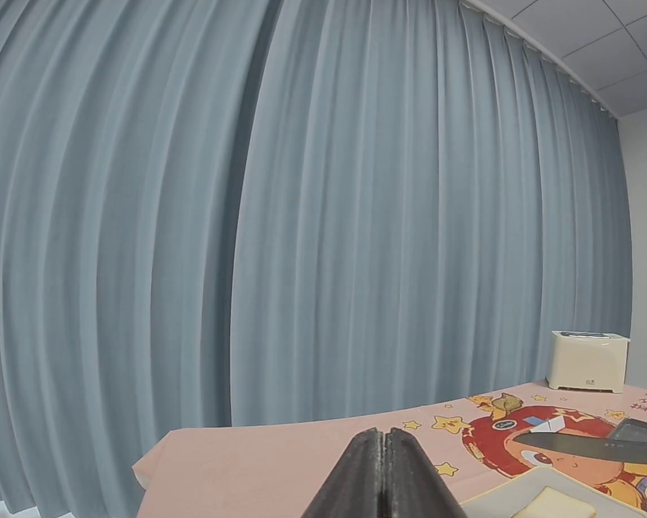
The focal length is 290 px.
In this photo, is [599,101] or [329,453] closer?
[329,453]

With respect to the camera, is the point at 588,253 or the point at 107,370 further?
the point at 588,253

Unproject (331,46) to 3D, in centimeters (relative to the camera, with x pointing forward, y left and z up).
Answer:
(116.2, -0.3, 94.5)

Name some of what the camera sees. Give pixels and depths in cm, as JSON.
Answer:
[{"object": "toaster", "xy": [589, 362], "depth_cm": 57.7}]

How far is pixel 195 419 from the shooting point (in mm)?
882

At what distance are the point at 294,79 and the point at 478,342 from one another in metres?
1.468

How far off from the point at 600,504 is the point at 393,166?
4.059 feet

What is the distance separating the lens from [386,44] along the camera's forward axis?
4.103ft

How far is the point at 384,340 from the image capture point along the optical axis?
1137 mm

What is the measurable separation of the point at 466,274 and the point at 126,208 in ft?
4.576

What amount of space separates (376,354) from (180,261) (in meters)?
0.802

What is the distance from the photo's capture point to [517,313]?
1.348 meters

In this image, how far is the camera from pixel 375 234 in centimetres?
118.2

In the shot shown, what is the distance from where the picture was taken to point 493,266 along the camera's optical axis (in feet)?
4.343

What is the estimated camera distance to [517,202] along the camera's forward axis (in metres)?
1.403

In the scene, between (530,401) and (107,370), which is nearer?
(530,401)

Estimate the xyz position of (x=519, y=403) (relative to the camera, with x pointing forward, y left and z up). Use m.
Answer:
(0.565, -0.472, -0.355)

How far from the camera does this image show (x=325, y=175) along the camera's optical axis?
1.133 meters
